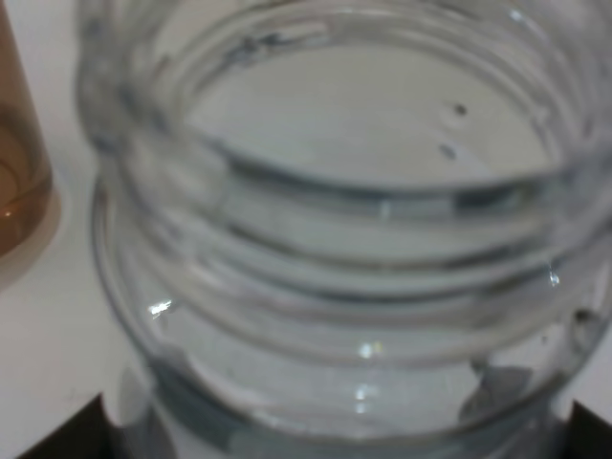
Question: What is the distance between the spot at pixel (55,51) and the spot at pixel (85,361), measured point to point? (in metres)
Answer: 0.135

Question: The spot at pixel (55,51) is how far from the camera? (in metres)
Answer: 0.243

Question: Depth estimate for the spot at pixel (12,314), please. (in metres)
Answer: 0.184

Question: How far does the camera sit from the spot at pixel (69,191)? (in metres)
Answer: 0.208

